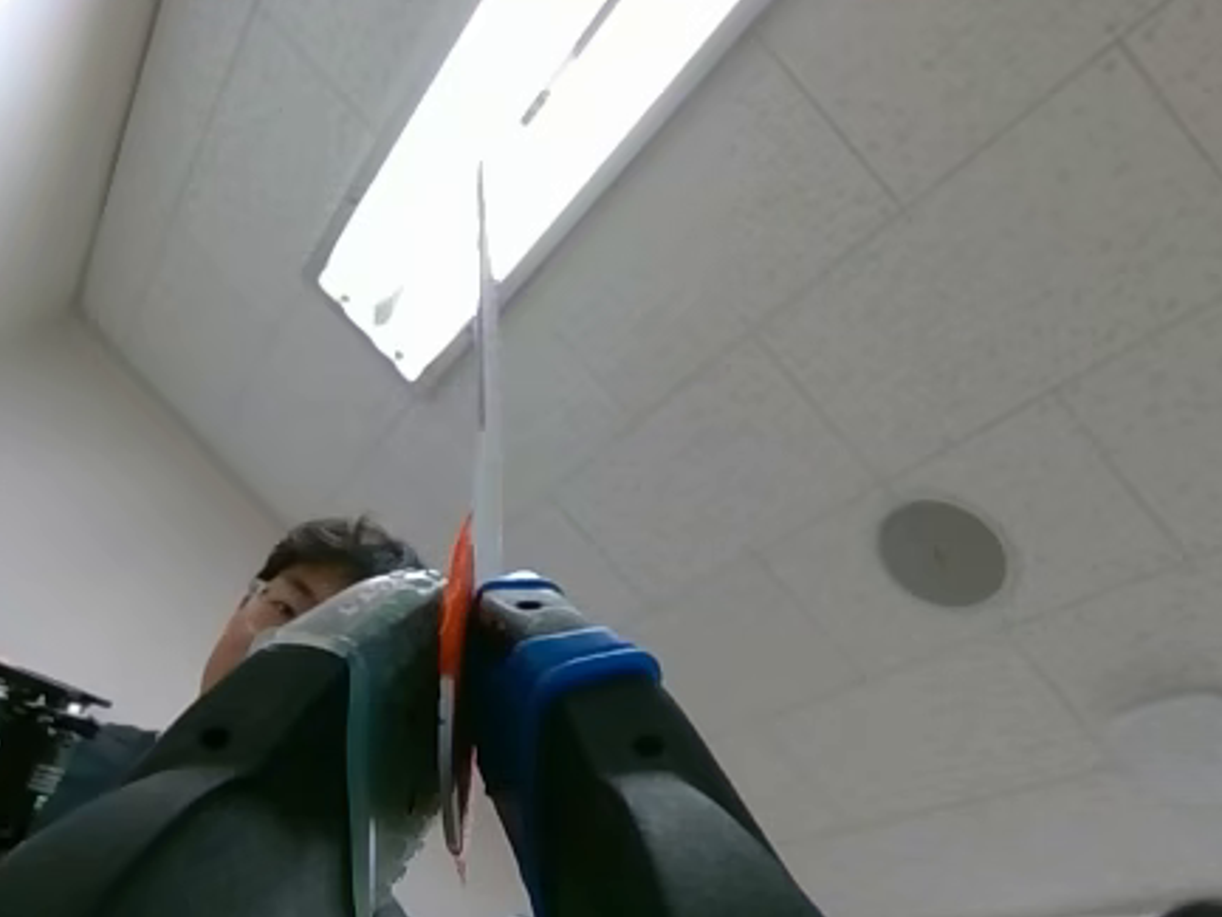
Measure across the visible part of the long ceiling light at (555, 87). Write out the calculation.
Real span ≈ 28.0 cm
Opposite edges: (472, 14), (631, 154)
Apparent span = sqrt((631 - 472)^2 + (154 - 14)^2) = 212 px
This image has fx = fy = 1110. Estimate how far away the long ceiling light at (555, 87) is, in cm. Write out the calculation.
Distance from the camera = focal length * real span / apparent span = 1110 * 28.0 / 212 = 146.6 cm
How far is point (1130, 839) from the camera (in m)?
1.80
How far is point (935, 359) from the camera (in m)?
1.43
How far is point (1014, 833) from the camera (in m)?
1.93
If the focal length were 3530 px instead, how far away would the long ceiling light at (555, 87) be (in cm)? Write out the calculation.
Distance from the camera = focal length * real span / apparent span = 3530 * 28.0 / 212 = 466.2 cm
